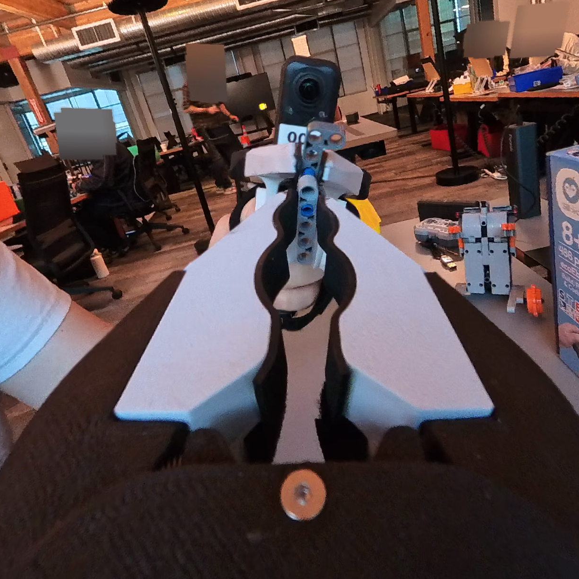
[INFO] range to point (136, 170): 336.6 centimeters
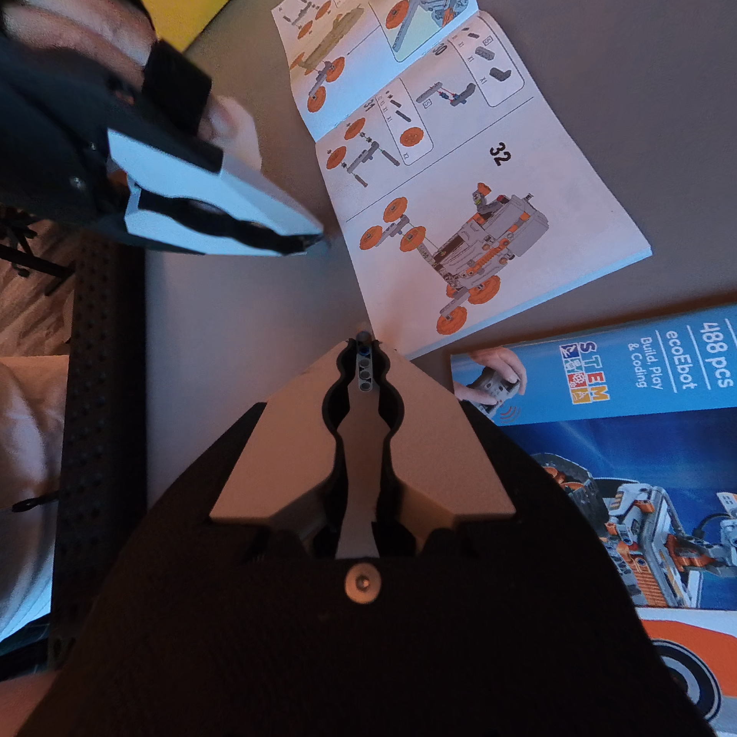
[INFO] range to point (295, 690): 4.0 centimeters
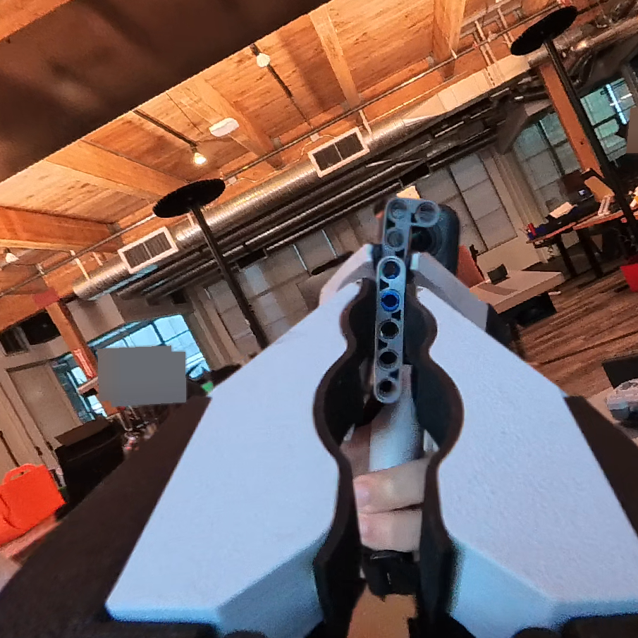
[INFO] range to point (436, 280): 16.7 centimeters
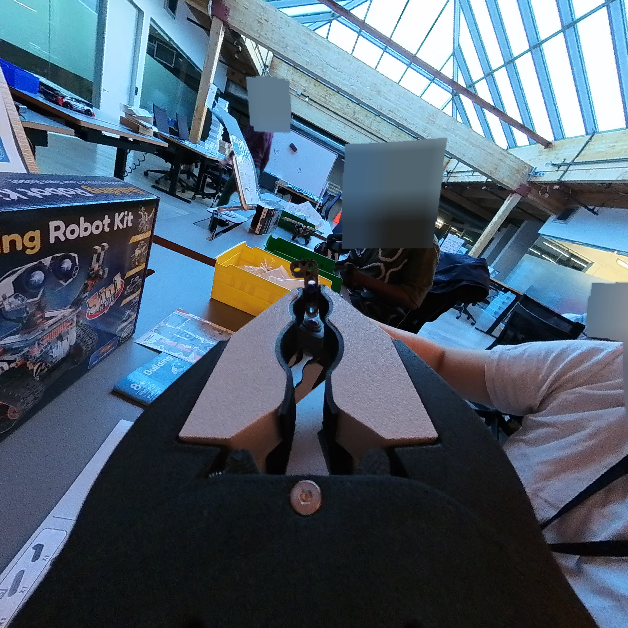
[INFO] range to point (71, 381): 31.3 centimeters
